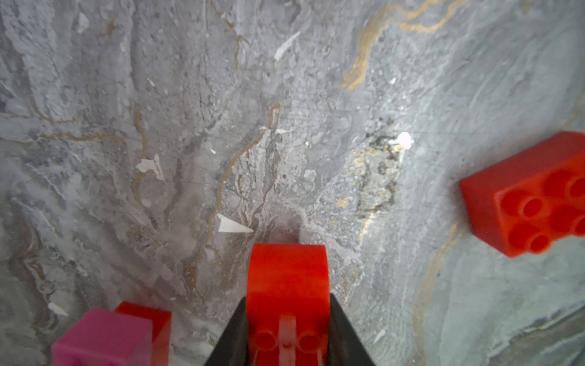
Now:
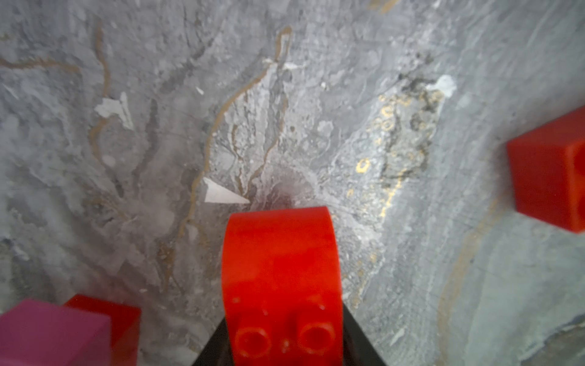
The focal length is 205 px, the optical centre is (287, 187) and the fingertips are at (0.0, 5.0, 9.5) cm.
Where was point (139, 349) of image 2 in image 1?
[170, 344]
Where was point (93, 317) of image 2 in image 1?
[141, 321]
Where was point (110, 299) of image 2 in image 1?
[148, 306]
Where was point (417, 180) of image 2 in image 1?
[387, 212]
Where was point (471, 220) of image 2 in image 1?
[435, 242]
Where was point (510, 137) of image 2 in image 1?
[462, 177]
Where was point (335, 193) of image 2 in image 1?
[320, 223]
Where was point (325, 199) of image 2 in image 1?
[313, 228]
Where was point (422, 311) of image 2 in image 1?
[399, 315]
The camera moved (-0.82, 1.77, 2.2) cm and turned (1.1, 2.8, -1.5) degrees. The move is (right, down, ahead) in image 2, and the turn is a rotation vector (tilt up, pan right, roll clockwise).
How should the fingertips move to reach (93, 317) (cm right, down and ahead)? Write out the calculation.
Match in image 1: (141, 321)
Lens distortion: small
With the camera's turn undone = (141, 321) rotated by (-1.1, -2.8, 1.5) degrees = (120, 328)
Shift in x = 120 - 93 = 27 px
Pixels from centre = 120 - 287 = -167 px
Depth = (focal length * move right - pixels from centre * move ahead) / shift = (205 * (-0.82) - (-167) * 2.2) / 27 = (-168.1 - (-367.4)) / 27 = 199.3 / 27 = 7.4 cm
Right of the camera: about -7.0 cm
Down from the camera: about 4.4 cm
Offset = (right, down, depth) - fingertips = (-7.0, 4.4, 7.4) - (0.0, 5.0, 9.5) = (-7.0, -0.6, -2.1) cm
Would the fingertips close on that exact spot? no
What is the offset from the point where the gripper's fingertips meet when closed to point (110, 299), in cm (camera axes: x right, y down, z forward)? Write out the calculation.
Match in image 1: (148, 306)
Lens distortion: small
With the camera's turn undone = (148, 306) rotated by (-1.1, -2.8, 1.5) degrees = (128, 312)
Shift in x = 128 - 110 = 18 px
Pixels from centre = 128 - 287 = -159 px
Depth = (focal length * move right - pixels from centre * move ahead) / shift = (205 * (-0.82) - (-159) * 2.2) / 18 = (-168.1 - (-349.8)) / 18 = 181.7 / 18 = 10.1 cm
Right of the camera: about -8.7 cm
Down from the camera: about 5.2 cm
Offset = (right, down, depth) - fingertips = (-8.7, 5.2, 10.1) - (0.0, 5.0, 9.5) = (-8.7, 0.2, 0.6) cm
Would the fingertips close on that exact spot? no
